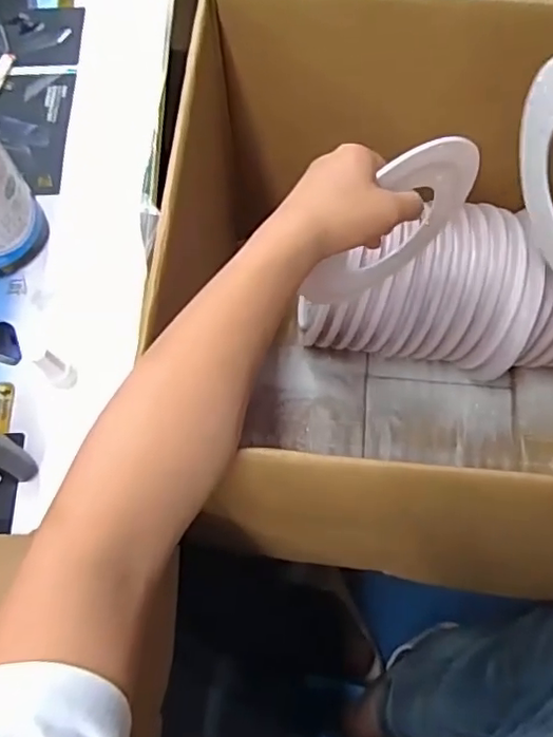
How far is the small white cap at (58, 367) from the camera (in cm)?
45.5
